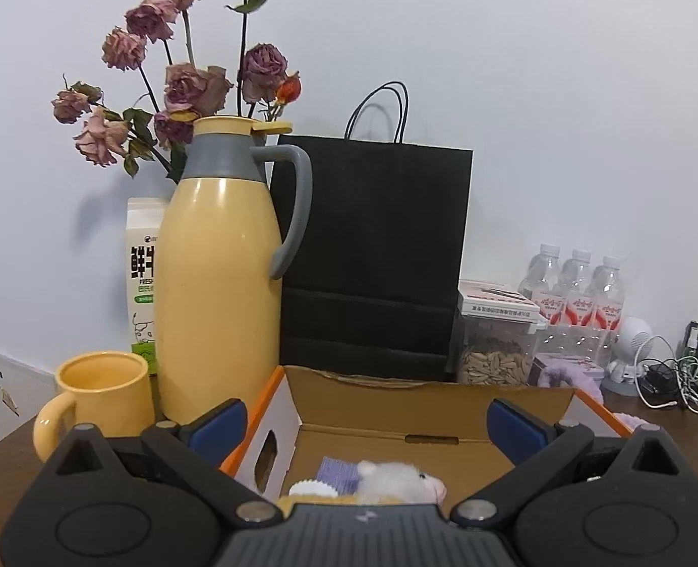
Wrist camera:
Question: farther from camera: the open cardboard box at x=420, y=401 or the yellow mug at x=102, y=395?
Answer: open cardboard box

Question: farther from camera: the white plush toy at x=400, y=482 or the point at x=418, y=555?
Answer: white plush toy at x=400, y=482

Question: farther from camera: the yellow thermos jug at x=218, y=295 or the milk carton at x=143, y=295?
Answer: milk carton

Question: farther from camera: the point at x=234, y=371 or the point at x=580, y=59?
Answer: point at x=580, y=59

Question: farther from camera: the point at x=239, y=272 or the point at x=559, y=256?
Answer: point at x=559, y=256

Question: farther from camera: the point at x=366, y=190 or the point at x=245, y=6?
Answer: point at x=366, y=190

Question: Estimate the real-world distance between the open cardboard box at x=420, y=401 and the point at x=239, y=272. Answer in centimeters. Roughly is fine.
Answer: 22

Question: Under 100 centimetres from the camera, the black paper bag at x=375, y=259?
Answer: Yep.

